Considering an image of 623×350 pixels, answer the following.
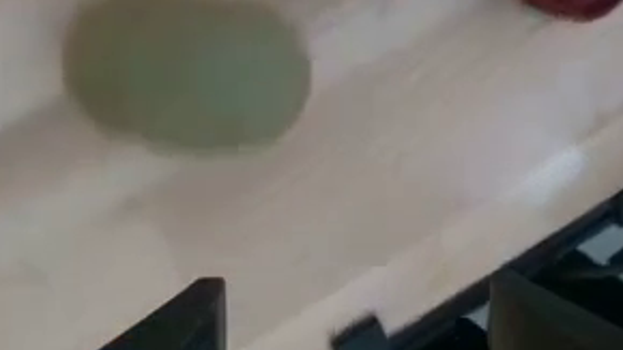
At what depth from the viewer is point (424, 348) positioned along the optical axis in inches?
13.79

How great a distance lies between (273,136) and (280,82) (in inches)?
0.64

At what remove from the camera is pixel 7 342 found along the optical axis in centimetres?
25.2

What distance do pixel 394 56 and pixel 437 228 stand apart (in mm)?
91

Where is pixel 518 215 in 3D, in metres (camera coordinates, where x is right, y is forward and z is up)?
(0.099, 0.337, -0.020)

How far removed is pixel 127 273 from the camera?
260 mm

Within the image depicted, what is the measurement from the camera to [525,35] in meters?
0.286

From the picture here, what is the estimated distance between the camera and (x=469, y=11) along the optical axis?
269mm

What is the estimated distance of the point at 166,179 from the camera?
9.78 inches

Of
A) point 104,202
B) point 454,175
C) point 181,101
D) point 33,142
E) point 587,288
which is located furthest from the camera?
point 587,288

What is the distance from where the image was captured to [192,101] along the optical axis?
18.8cm

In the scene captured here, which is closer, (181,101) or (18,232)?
(181,101)

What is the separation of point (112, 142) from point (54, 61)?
3.4 cm

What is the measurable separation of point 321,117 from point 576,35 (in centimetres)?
12.0

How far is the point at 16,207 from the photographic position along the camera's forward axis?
0.230 m

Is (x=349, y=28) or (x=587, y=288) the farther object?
(x=587, y=288)

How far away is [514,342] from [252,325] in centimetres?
21.4

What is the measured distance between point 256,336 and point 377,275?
0.060 metres

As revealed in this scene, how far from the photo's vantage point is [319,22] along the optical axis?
0.803ft

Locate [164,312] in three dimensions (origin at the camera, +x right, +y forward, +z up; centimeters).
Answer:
(-1.9, 9.0, -1.8)

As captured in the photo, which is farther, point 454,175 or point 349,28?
point 454,175

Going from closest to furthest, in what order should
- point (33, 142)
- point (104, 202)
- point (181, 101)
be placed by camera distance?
point (181, 101) → point (33, 142) → point (104, 202)

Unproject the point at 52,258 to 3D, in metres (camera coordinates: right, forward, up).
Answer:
(-0.092, 0.244, -0.030)
